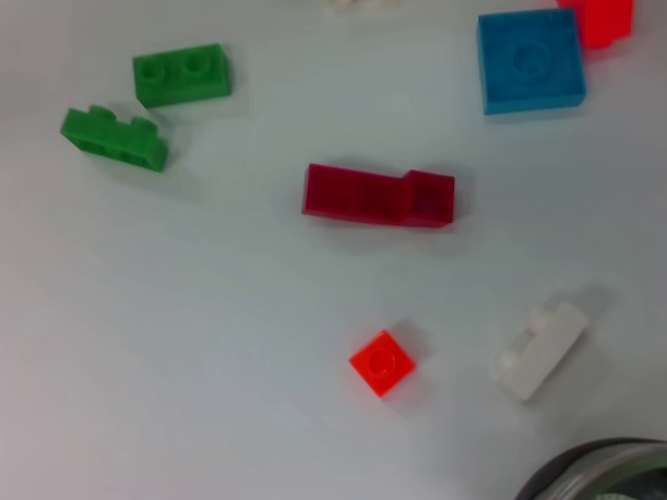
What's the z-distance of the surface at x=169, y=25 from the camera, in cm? 24.9 cm from the camera.
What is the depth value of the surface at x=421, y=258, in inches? Estimated at 8.8 in.
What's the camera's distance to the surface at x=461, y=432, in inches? That's 8.3 in.
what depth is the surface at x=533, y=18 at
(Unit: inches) Maybe 8.8 in.
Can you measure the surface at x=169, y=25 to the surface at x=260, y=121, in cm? Close to 5.2 cm.
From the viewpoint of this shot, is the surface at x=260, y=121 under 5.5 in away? no
